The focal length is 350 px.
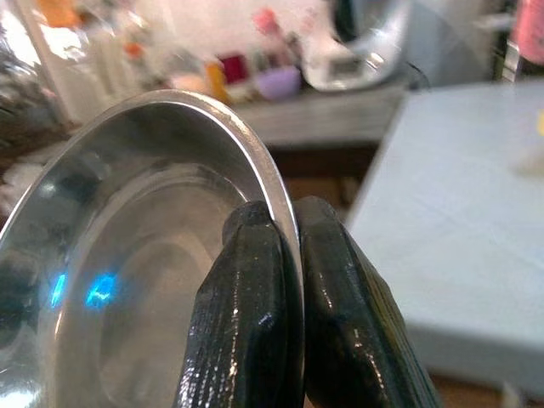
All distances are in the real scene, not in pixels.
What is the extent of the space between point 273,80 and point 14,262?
96.8 cm

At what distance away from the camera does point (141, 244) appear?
0.164m

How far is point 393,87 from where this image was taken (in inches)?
35.53

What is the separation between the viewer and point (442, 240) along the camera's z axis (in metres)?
0.292

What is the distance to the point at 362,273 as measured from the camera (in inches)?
2.54

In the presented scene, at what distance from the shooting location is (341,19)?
3.113 ft

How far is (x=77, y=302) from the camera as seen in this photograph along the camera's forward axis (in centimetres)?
16.8

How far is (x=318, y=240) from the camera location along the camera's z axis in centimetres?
7.2

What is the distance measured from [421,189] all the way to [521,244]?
0.415ft

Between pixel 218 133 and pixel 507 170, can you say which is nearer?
pixel 218 133

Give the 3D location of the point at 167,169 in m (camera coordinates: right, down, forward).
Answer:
(-0.048, -0.014, 0.157)

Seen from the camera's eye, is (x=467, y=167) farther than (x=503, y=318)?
Yes

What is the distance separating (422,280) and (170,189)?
7.67 inches

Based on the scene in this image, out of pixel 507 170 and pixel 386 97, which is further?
pixel 386 97

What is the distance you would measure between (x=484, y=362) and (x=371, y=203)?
0.198 m

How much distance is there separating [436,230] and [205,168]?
0.792 ft

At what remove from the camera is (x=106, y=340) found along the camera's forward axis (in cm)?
15.8

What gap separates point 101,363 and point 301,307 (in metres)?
0.131

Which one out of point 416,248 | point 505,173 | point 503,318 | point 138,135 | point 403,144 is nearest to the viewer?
point 138,135

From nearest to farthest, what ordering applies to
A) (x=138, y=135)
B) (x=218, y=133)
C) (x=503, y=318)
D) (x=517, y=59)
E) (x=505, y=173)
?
(x=218, y=133)
(x=138, y=135)
(x=503, y=318)
(x=505, y=173)
(x=517, y=59)

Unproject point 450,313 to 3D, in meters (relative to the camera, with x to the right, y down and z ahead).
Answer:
(0.115, 0.073, 0.222)

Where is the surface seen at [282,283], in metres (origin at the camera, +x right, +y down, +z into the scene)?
(0.002, 0.015, 0.063)

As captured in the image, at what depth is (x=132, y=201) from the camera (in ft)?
0.552
